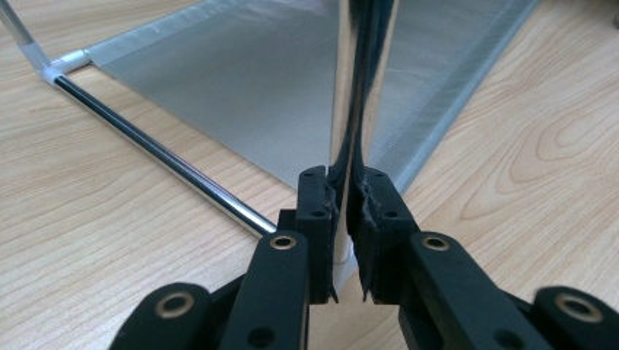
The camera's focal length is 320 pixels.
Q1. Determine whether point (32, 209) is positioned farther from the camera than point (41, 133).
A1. no

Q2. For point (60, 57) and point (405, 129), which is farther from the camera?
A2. point (60, 57)

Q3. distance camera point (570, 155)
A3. roughly 7.7 in

